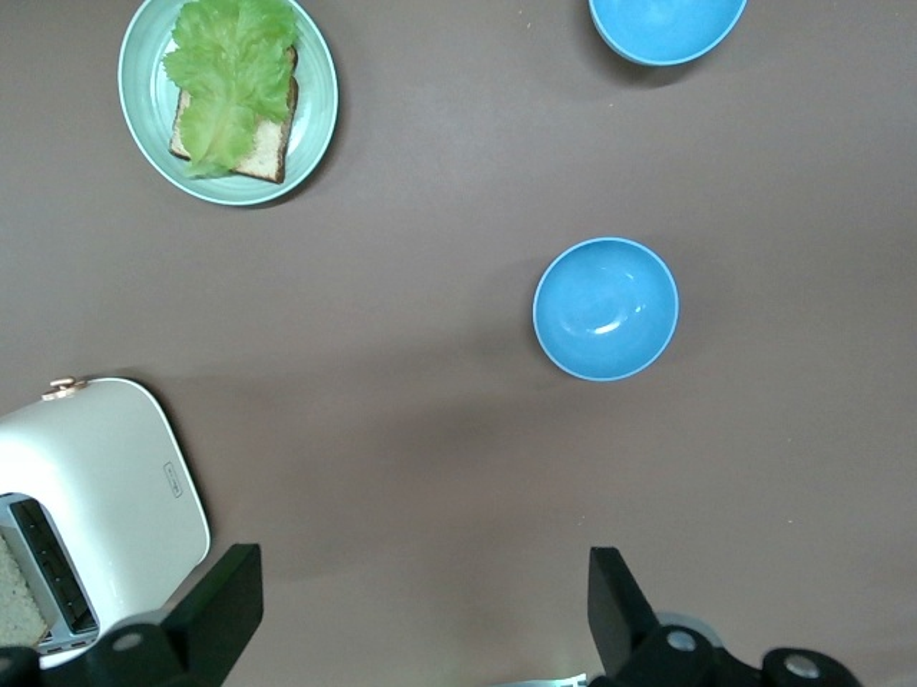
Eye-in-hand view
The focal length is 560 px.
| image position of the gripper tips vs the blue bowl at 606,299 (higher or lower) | lower |
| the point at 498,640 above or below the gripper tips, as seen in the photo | below |
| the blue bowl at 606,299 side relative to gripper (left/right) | right |
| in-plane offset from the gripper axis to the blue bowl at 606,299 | right 15.2cm and up 7.7cm |
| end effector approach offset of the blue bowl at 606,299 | 39.3cm |
